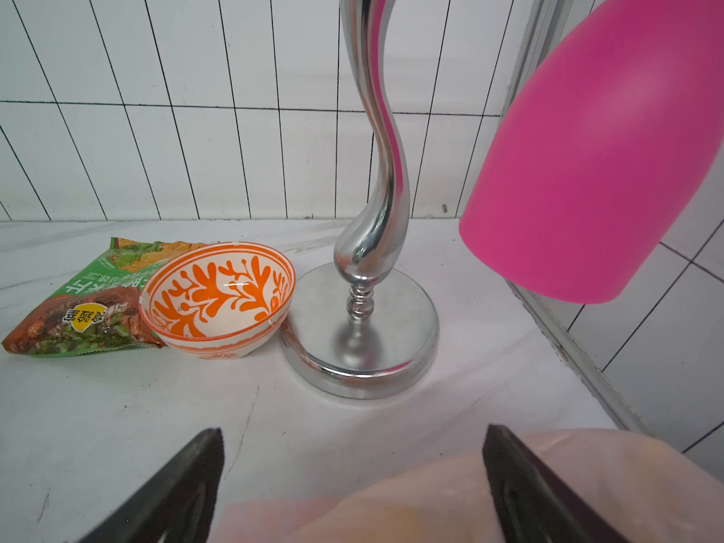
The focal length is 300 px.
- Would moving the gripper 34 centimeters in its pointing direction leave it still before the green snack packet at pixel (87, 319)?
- no
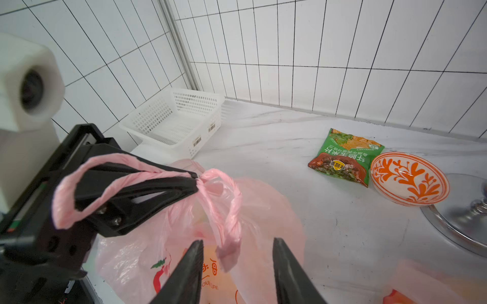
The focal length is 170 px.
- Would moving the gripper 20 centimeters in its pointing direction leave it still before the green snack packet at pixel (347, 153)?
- yes
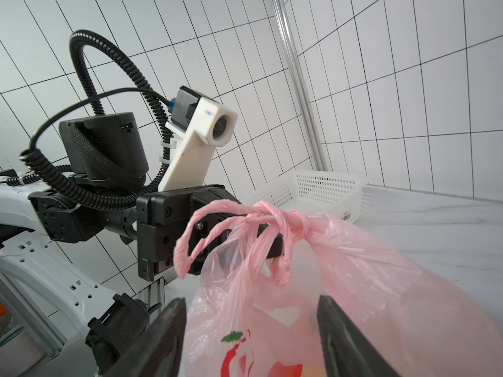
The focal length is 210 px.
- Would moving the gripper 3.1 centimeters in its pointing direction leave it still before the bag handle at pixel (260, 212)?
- yes
